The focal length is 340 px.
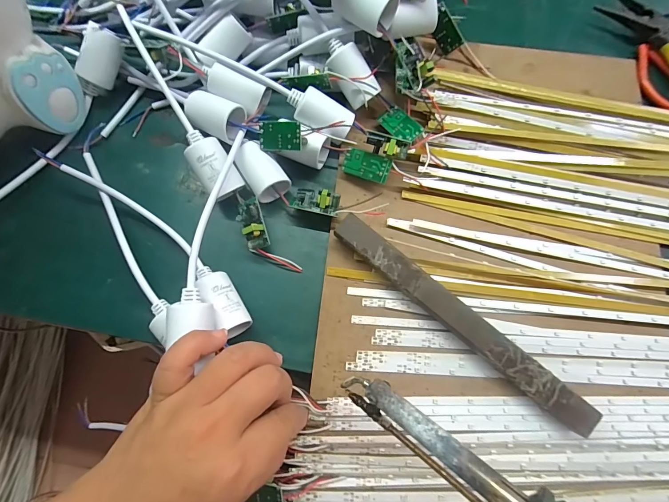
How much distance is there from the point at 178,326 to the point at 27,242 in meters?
0.167

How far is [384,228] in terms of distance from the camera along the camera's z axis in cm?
27.3

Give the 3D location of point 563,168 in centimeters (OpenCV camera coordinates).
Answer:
(18.4, -6.6, 27.2)

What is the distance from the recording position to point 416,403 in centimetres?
24.1

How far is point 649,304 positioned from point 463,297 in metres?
0.138

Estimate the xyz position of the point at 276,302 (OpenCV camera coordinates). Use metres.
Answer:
(-0.045, 0.040, 0.262)

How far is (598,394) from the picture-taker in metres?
0.247

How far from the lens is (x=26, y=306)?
25.9cm

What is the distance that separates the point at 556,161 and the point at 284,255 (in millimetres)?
230

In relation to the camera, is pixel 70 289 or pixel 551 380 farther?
pixel 70 289

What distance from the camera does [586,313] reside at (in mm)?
254

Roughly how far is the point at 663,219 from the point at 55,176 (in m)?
0.486

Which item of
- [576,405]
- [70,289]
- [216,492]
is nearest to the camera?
[216,492]

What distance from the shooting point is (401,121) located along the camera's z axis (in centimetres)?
28.1

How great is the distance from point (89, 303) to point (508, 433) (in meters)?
0.323

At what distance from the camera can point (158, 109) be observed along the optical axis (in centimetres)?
29.4

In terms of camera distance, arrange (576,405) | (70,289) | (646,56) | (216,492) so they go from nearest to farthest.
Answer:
(216,492) < (576,405) < (70,289) < (646,56)

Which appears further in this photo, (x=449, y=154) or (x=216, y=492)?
(x=449, y=154)

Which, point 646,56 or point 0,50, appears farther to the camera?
point 646,56

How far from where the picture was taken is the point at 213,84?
263 mm

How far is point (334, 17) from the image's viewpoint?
0.870ft

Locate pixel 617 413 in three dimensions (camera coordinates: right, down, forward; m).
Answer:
(0.201, 0.115, 0.241)

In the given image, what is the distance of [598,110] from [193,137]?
12.64 inches
